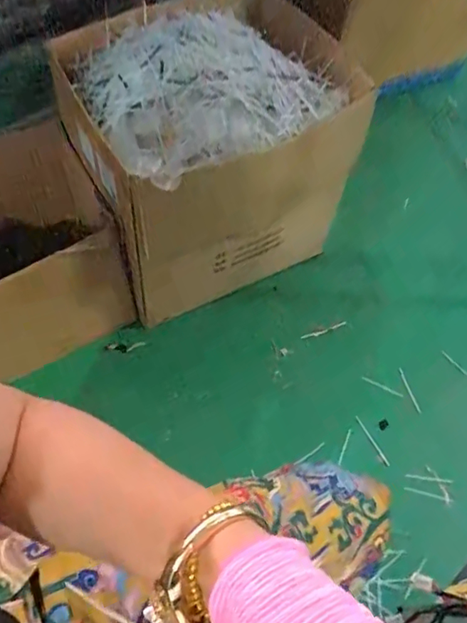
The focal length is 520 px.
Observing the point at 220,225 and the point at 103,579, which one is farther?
the point at 220,225

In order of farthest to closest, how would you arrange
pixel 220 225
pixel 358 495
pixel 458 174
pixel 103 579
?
pixel 458 174
pixel 220 225
pixel 358 495
pixel 103 579

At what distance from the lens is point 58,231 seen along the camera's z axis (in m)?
1.143

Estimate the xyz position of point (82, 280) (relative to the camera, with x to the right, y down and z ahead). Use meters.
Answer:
(-0.297, -0.060, 1.020)

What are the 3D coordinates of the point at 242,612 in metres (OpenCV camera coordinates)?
(0.003, 0.114, 0.195)

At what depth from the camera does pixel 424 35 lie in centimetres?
151.0

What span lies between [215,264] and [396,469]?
0.565 m

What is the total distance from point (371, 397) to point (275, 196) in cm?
48.6

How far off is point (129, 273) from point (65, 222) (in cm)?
20.9

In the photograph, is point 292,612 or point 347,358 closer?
point 292,612

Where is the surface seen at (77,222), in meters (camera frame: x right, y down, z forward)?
(-0.339, -0.194, 1.135)

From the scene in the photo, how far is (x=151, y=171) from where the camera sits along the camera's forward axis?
88.2 cm

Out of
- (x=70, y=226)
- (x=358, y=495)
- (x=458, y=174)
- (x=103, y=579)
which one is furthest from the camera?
(x=458, y=174)

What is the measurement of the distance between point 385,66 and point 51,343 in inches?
47.58

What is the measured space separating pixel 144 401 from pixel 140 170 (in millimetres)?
506

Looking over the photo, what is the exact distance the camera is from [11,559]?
44.0 cm

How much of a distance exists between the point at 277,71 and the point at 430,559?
3.115 feet

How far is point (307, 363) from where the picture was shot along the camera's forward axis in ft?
3.834

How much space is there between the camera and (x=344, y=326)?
1.237 meters

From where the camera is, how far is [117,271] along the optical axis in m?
1.028

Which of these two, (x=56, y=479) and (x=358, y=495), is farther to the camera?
(x=358, y=495)

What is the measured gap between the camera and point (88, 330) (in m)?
1.139

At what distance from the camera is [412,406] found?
115.6 centimetres
